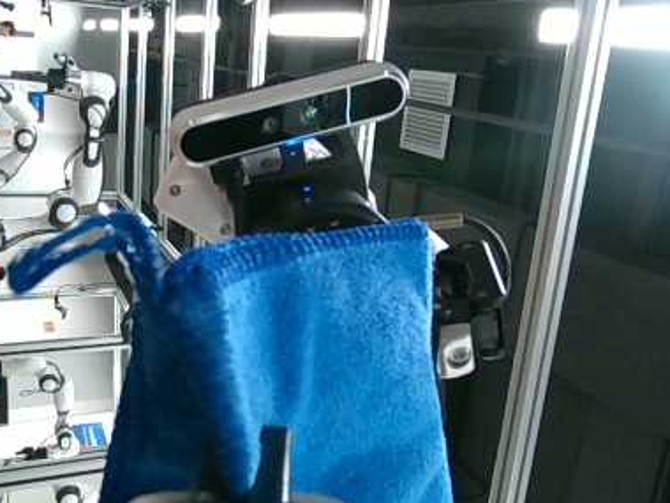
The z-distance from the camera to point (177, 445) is 14 centimetres.
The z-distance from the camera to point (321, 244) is 16 centimetres.
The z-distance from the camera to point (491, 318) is 32 centimetres.
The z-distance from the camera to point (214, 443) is 13 centimetres.
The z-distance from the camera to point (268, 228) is 31 centimetres.
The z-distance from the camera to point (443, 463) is 18 centimetres.
